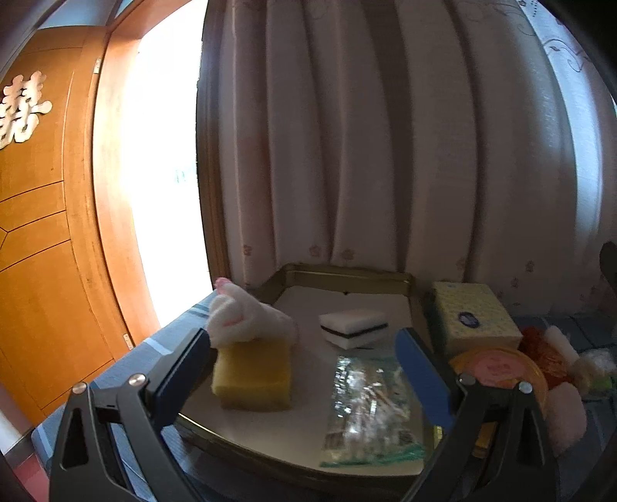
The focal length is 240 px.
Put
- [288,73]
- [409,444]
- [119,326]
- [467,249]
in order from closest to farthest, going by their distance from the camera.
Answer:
1. [409,444]
2. [288,73]
3. [467,249]
4. [119,326]

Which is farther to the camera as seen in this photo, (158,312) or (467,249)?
(158,312)

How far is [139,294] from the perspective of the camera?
3.307ft

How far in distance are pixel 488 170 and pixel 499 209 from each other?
54 millimetres

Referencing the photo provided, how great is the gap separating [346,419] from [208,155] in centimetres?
45.5

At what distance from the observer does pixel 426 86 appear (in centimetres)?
19.4

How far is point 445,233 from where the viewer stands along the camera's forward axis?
10.45 inches

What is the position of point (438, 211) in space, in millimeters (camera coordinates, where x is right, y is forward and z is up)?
(174, 257, 68)

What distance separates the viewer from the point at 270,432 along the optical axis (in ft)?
0.492

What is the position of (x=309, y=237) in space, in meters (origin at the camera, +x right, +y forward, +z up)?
(0.012, 0.343, 0.040)

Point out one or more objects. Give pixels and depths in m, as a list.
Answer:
- yellow sponge (253, 377): 0.164 m
- towel (247, 321): 0.177 m
- bench (170, 340): 0.264 m
- packet (366, 402): 0.149 m
- tray (347, 276): 0.349 m
- white sponge (353, 324): 0.219 m

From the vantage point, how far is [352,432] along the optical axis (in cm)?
12.8

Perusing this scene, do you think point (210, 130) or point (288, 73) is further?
point (210, 130)

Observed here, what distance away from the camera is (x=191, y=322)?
305mm

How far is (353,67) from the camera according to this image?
0.202 m

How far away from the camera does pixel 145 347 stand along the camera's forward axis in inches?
9.61

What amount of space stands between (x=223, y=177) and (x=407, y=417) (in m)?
0.435

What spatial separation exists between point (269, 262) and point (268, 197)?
0.339ft
